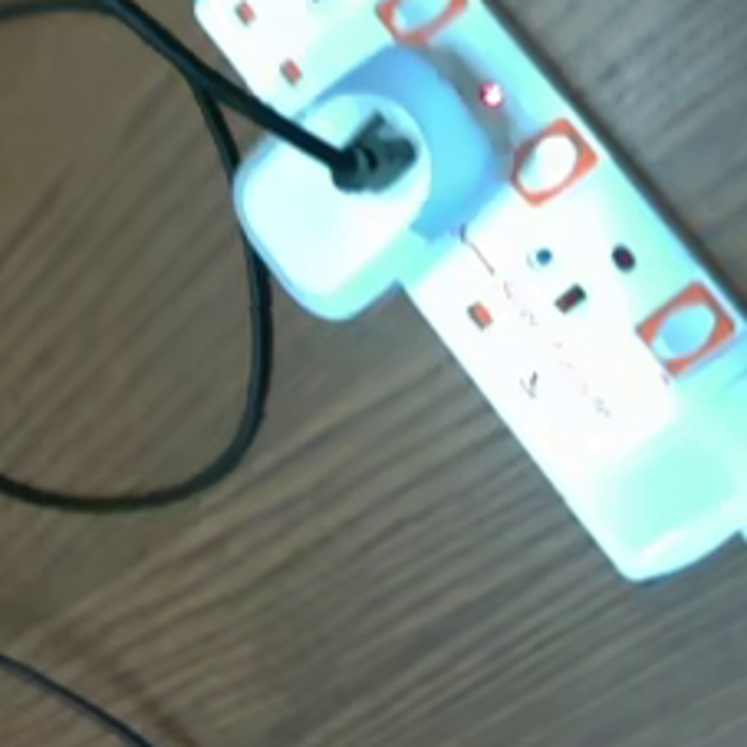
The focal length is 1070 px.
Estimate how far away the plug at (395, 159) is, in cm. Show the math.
True span ≈ 6.5 cm
Opposite edges: (267, 261), (468, 102)
Span in the image = sqrt((468 - 267)^2 + (261 - 102)^2) = 256 px
Distance from the camera = focal length * true span / span in the image = 1070 * 6.5 / 256 = 27.2 cm
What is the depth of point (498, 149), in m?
0.258
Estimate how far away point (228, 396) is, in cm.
35.2
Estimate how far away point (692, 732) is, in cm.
30.3
